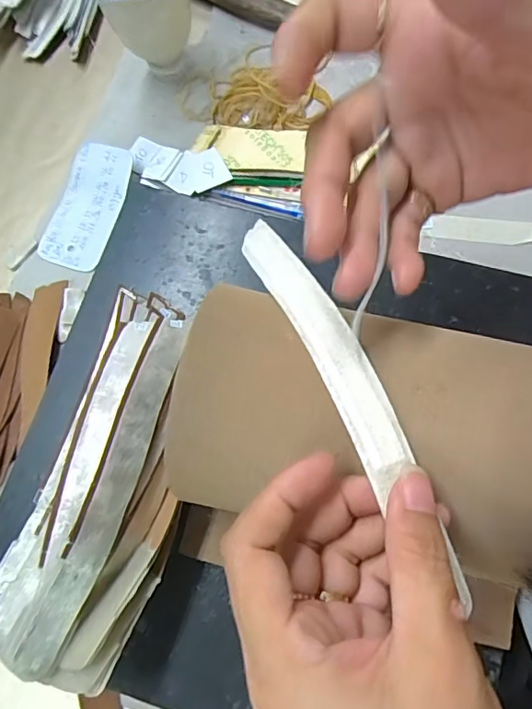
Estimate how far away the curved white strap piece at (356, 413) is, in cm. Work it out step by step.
Opposite edges: (260, 220), (471, 614)
Real size ≈ 17.6 cm
Size in the image = √((471 − 260)² + (614 − 220)²) = 447 px
Focal length ≈ 510 px
Depth = focal length × real size ÷ size in the image = 510 × 17.6 ÷ 447 = 20.1 cm
